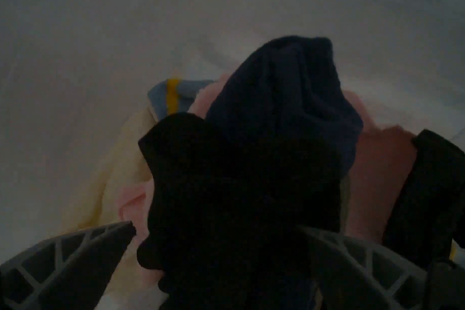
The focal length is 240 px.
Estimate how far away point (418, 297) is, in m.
0.05
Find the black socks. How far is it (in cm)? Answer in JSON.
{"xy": [223, 206], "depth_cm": 10.2}
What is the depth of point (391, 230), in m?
0.12
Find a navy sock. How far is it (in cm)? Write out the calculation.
Pixel: (292, 90)
Opposite edges: (232, 74), (358, 116)
Apparent size = √((358 - 232)² + (116 - 74)²) = 133 px
Physical size ≈ 7.2 cm
Distance = focal length × physical size / apparent size = 240 × 7.2 / 133 = 13.0 cm
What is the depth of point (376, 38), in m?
0.24
